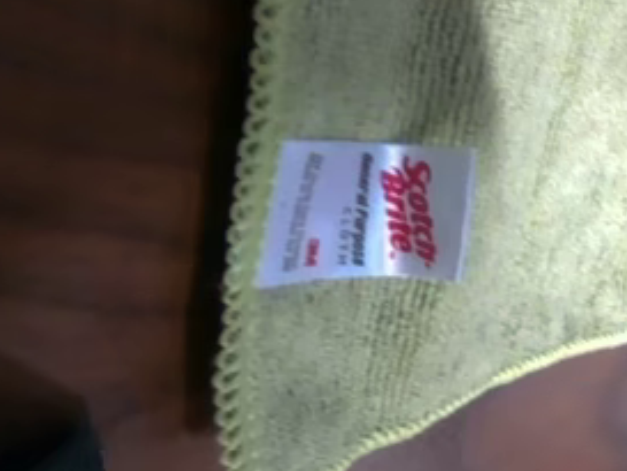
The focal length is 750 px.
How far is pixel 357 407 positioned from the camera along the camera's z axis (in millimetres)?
130

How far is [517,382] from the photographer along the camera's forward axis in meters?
0.18

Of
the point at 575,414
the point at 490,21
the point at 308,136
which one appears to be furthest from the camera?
the point at 575,414

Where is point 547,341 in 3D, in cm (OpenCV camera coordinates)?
(5.6, 2.5, 17.3)

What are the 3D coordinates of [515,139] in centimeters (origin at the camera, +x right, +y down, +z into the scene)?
(3.9, -1.8, 13.8)

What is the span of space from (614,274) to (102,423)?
5.36 inches

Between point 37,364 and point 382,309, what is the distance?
0.06 m

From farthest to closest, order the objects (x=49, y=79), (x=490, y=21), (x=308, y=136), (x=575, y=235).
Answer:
1. (x=575, y=235)
2. (x=490, y=21)
3. (x=308, y=136)
4. (x=49, y=79)

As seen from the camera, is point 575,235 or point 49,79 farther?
point 575,235

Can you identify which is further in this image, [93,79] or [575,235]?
[575,235]

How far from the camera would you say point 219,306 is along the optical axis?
108mm

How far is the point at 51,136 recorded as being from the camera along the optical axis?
0.273 feet

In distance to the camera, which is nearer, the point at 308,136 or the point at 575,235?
the point at 308,136

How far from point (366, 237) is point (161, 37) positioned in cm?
4.4

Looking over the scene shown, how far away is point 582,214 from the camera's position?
0.17 metres

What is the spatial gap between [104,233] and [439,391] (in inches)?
3.02

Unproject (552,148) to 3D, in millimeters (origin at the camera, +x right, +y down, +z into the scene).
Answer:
(49, -18, 148)

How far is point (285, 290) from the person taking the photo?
0.11 meters

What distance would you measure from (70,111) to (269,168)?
2.5 cm

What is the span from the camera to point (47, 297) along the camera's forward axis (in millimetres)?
90

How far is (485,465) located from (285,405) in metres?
0.09

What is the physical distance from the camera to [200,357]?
109 mm

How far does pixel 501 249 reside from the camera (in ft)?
0.48
